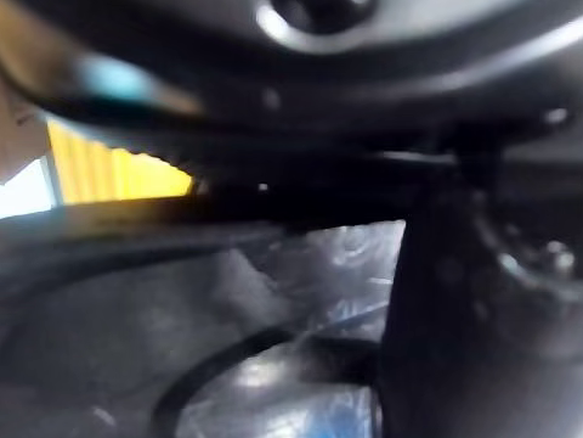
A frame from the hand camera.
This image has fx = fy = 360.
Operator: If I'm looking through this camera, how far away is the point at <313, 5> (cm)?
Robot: approximately 4.6 centimetres
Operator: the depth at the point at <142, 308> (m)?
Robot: approximately 0.068 metres
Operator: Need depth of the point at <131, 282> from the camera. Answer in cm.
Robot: approximately 6.7 centimetres
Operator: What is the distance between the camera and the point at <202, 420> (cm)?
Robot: approximately 7.5 centimetres
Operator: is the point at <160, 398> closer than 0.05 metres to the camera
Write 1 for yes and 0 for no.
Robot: 0
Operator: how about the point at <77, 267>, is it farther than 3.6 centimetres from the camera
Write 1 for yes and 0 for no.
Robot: 1
